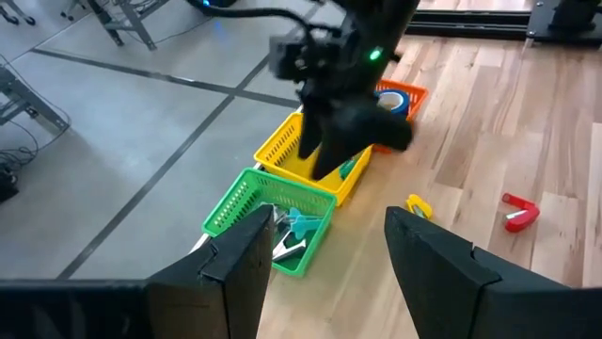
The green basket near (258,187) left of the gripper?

Yes

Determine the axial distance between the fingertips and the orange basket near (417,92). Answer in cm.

About 40.2cm along the axis.

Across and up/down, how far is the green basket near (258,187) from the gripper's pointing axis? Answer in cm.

Move 8.0cm to the left and 12.7cm down.

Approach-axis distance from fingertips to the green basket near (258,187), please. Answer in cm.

About 33.5cm, forward only.

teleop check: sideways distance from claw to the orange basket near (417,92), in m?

Best guess: 0.170m to the right.

